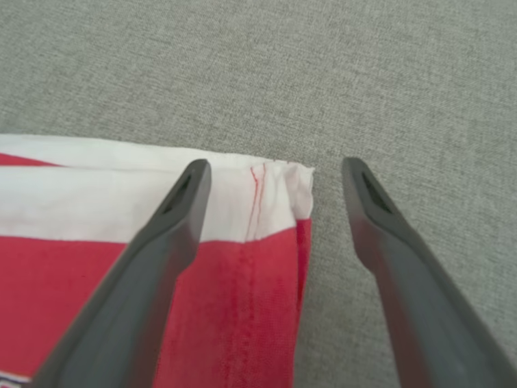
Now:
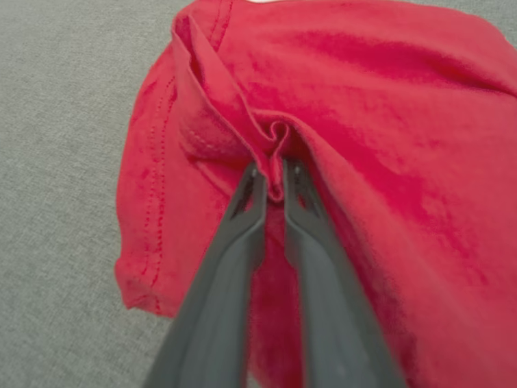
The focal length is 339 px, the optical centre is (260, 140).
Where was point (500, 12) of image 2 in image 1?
[264, 74]
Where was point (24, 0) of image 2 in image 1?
out of view
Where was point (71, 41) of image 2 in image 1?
out of view
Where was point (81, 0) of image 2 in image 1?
out of view
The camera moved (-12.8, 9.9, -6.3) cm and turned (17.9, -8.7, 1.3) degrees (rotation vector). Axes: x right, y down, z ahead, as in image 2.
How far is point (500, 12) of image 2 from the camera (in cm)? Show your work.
Same point in image 1: (264, 74)
Lens distortion: small
Without the rotation = (264, 74) rotated by (-17.9, 8.7, -1.3) degrees = (316, 180)
Shift in x = 316 - 500 = -184 px
Pixels from centre = 316 - 260 = 56 px
Depth = (focal length × move right - pixels from centre × move ahead) / shift = (339 × (-12.8) - 56 × (-6.3)) / (-184) = (-4339.2 - (-352.8)) / (-184) = -3986.4 / (-184) = 21.7 cm
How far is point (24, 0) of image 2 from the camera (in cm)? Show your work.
Same point in image 1: out of view, so can't triangulate
Estimated depth ≈ 37.2 cm
